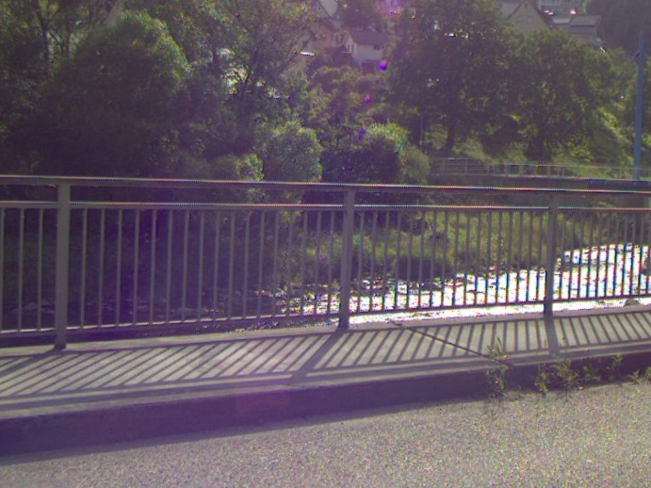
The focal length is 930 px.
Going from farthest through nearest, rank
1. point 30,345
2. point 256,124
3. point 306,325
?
point 256,124 → point 306,325 → point 30,345

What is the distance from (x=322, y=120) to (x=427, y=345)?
54.9m

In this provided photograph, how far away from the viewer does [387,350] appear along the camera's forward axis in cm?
694

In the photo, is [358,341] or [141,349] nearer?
[141,349]

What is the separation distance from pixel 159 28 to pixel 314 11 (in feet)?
55.3

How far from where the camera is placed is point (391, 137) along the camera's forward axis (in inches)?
2339

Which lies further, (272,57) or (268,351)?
(272,57)

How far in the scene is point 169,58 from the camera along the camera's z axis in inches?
1536

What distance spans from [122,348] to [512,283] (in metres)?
4.07

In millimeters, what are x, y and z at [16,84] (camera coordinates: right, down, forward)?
(-14037, -7003, 42057)

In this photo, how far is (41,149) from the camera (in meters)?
52.0

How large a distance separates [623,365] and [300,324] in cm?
268

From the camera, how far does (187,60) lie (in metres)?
39.8

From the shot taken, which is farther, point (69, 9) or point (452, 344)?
point (69, 9)

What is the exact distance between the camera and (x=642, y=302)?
9.66 meters

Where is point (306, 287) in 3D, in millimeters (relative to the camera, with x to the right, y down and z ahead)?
(-151, 339, 7645)

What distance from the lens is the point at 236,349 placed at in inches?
263

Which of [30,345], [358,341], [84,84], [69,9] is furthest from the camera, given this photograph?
[69,9]

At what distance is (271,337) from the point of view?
7130 mm

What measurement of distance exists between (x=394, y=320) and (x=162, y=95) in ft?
111

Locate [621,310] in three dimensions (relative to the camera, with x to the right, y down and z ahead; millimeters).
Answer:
(2947, 627, 9247)

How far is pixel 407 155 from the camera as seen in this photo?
61268 mm

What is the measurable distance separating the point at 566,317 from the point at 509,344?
4.55 feet
